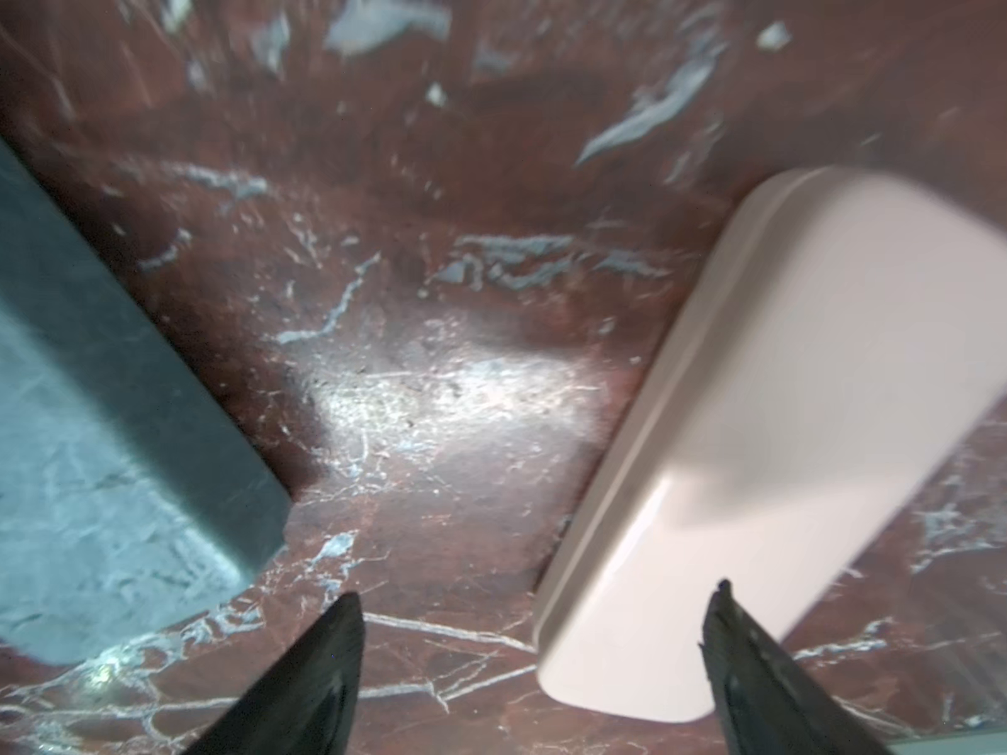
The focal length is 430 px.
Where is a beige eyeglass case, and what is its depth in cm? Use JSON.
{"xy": [867, 316], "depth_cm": 9.1}
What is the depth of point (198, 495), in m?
0.101
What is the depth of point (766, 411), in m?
0.099
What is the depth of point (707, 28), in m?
0.093
